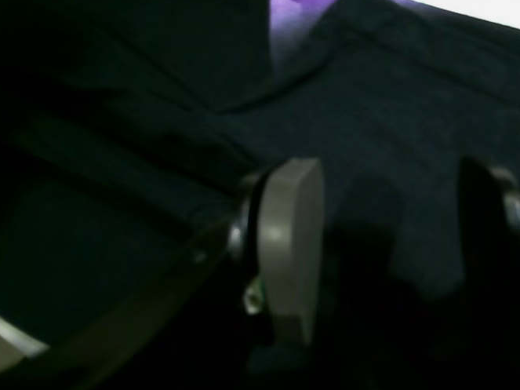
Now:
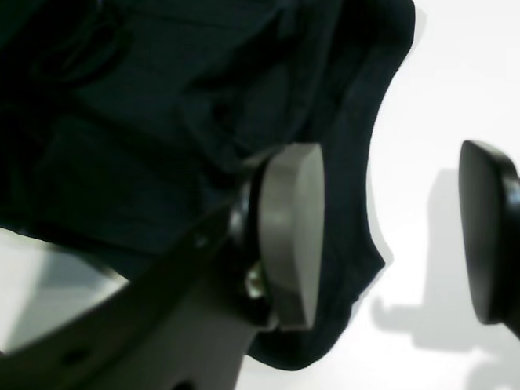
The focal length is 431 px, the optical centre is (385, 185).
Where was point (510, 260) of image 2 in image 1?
on the gripper
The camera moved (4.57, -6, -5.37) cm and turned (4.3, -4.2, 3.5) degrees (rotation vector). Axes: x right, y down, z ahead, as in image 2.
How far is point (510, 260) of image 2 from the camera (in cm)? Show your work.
Match in image 1: it moves with the camera, so can't triangulate
Depth by eye ≈ 8.6 cm
